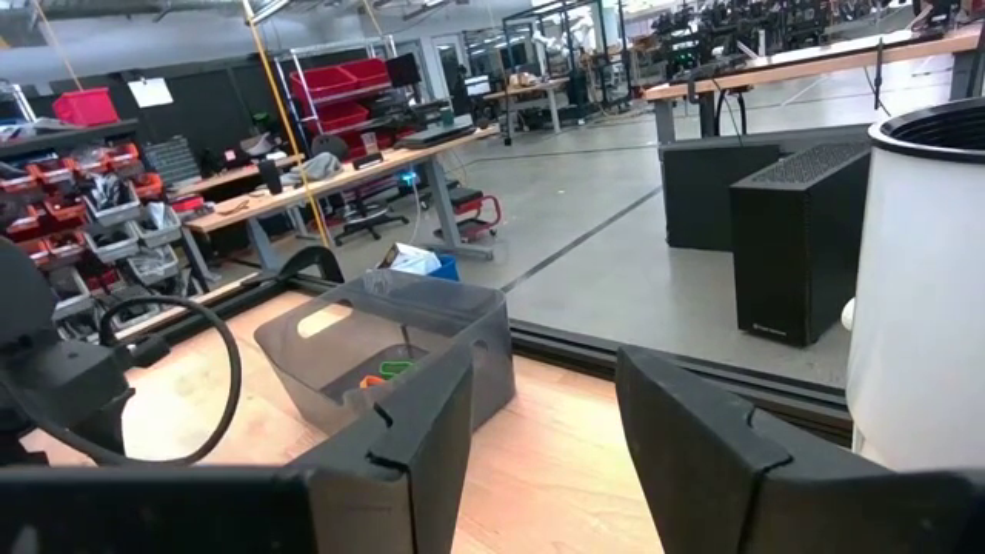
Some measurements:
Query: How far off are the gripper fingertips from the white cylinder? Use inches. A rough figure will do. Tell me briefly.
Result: The white cylinder is 4 inches away.
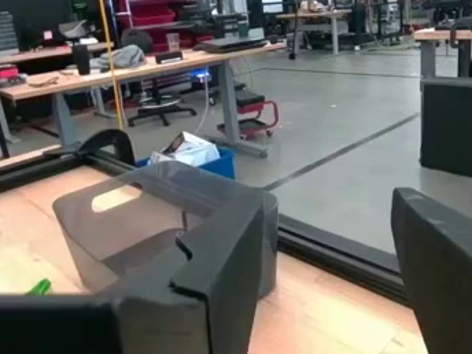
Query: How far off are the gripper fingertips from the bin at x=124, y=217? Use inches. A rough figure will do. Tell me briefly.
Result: The bin at x=124, y=217 is 16 inches away.
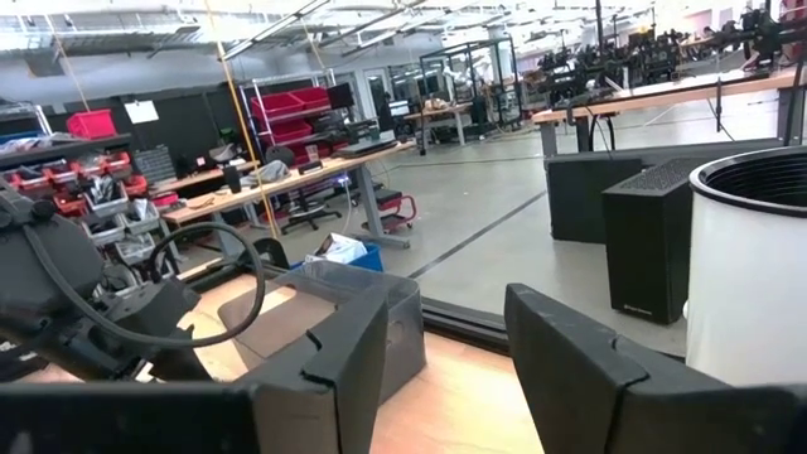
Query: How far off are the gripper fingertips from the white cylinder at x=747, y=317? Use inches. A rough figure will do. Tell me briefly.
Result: The white cylinder at x=747, y=317 is 4 inches away.
